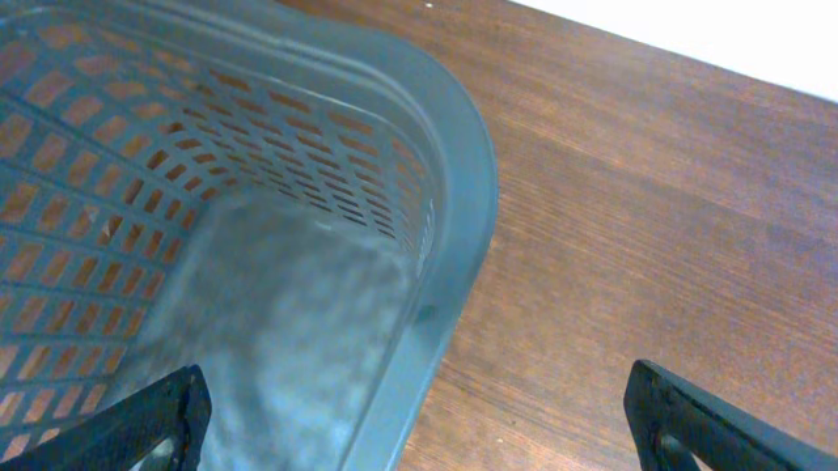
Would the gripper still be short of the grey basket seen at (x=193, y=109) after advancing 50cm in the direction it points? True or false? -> False
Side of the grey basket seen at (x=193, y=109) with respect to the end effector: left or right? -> Left
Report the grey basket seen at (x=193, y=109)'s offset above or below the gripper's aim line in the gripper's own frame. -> Up: 2.4cm
